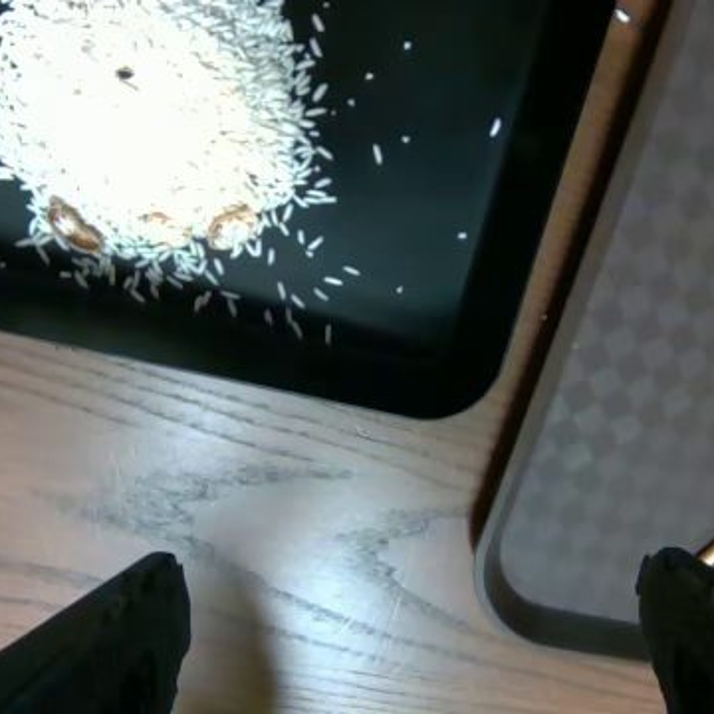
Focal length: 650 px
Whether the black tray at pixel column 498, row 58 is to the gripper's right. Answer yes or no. Yes
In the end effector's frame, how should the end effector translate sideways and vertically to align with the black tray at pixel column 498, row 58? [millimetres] right 32 and up 67
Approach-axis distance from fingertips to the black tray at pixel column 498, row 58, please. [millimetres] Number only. 185
